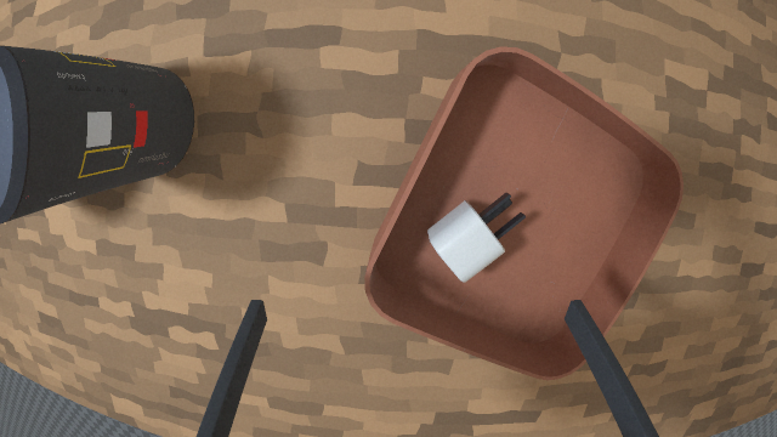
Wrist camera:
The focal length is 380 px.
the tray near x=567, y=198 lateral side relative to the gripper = right
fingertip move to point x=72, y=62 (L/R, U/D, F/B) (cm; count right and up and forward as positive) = (-13.3, +9.1, +2.4)
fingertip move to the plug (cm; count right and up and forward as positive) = (+2.7, +0.0, +5.0)
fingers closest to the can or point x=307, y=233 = point x=307, y=233
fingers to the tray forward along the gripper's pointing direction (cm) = 8.2
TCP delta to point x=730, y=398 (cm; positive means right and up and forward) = (+33.4, -18.6, +3.0)
